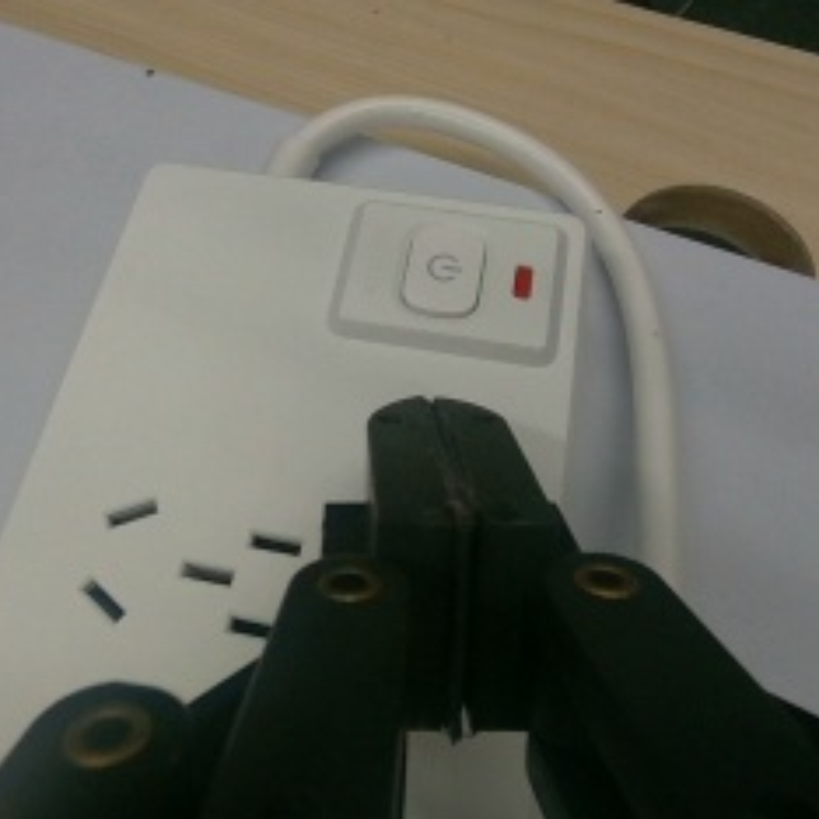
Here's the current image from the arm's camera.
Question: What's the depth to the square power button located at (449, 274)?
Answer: 13.1 cm

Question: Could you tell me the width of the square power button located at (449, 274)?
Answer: 3.7 cm

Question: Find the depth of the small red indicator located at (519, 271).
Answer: 13.1 cm

